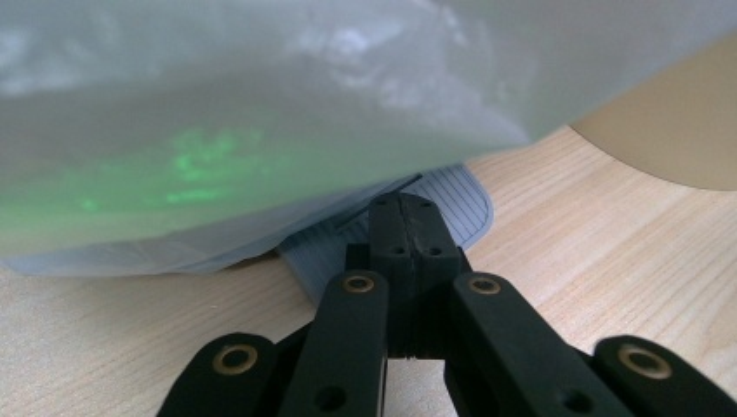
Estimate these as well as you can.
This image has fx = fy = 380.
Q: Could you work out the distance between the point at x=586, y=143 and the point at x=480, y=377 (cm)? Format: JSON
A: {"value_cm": 15.4}
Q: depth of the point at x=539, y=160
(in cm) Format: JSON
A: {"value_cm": 16.9}
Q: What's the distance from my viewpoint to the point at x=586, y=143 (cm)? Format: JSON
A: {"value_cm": 17.9}
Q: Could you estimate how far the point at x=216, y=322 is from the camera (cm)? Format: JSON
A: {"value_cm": 12.1}
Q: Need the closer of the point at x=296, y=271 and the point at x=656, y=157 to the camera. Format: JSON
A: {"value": "point at x=296, y=271"}
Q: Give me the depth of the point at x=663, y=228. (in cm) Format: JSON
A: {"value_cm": 16.0}
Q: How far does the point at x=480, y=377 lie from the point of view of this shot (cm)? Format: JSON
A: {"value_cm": 6.5}
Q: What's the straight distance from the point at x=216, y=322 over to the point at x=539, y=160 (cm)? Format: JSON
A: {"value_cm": 14.7}
